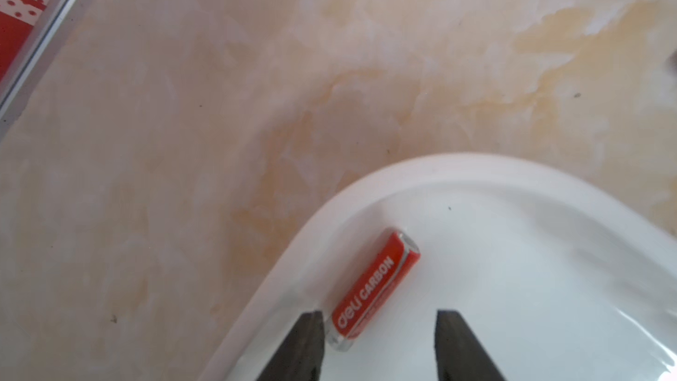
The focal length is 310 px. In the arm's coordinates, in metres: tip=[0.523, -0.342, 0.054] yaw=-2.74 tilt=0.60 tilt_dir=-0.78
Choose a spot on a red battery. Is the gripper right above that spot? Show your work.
Red battery: at (386, 272)
Where the gripper would land: (394, 295)
Gap right in the image: about -0.003 m
Gap up in the image: about 0.009 m
Image right, in the arm's axes = (cos(yaw), sin(yaw)) = (cos(-2.74), sin(-2.74)) = (-0.920, -0.391)
Image up, in the arm's axes = (-sin(yaw), cos(yaw)) = (0.391, -0.920)
Move = gap right * image right + gap up * image up = -0.003 * (-0.920, -0.391) + 0.009 * (0.391, -0.920) = (0.006, -0.007) m
New position = tip + move = (0.523, -0.342) + (0.006, -0.007) = (0.529, -0.349) m
Distance to move = sqrt(0.006^2 + (-0.007)^2) = 0.009 m
Lined up (within 0.02 m)? 0.009 < 0.02, so yes
